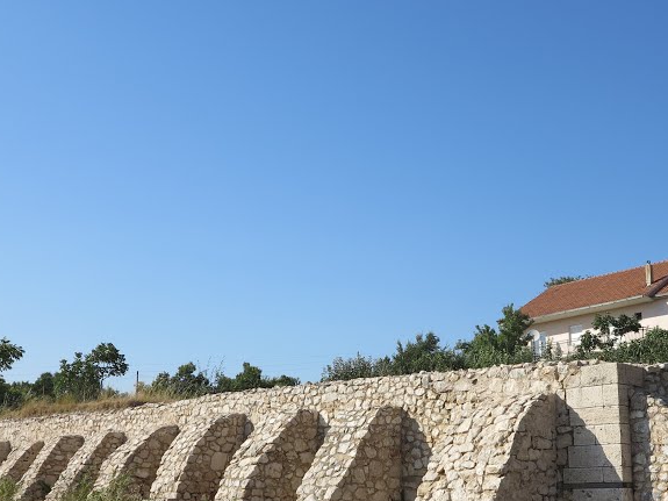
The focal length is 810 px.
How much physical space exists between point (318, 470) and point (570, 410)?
4036 millimetres

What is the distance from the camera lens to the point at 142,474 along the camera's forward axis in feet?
57.5

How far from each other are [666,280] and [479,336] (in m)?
8.89

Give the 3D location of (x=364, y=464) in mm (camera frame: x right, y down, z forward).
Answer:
(467, 3317, 12355)

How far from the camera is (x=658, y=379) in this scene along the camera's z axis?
11395 mm

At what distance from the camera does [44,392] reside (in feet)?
148

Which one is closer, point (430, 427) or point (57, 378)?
point (430, 427)

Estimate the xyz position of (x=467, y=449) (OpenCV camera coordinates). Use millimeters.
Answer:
(1824, 2714, 10833)

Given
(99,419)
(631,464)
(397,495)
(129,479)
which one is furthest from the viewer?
(99,419)

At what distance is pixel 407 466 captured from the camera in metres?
12.8

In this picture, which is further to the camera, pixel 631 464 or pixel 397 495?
pixel 397 495

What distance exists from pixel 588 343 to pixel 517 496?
22530 mm

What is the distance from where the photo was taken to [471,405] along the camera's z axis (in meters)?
12.3

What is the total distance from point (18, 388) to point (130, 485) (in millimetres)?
33870

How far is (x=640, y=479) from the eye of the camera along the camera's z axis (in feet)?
33.6

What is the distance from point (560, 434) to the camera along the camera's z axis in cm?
1101

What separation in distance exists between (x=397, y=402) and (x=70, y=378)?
110 ft

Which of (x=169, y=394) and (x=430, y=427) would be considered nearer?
(x=430, y=427)

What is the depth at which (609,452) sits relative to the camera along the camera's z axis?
10.4 meters

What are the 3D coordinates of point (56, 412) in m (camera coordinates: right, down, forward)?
(-10.56, 6.19, 31.12)

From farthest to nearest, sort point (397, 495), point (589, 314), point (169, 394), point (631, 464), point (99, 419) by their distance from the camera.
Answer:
point (589, 314)
point (169, 394)
point (99, 419)
point (397, 495)
point (631, 464)

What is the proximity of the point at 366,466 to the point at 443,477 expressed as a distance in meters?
1.78

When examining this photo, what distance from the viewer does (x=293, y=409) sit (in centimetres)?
1534
